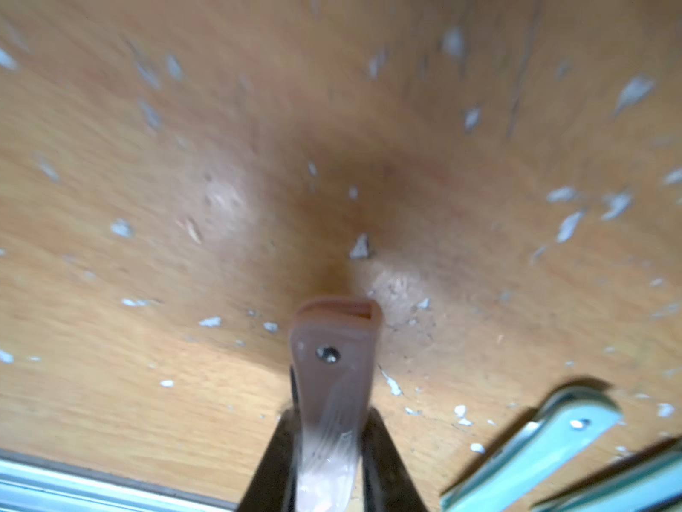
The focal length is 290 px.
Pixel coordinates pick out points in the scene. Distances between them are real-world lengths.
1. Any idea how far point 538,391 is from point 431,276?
73 millimetres.
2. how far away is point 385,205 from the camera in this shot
77 millimetres.
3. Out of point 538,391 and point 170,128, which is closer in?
Point 170,128.
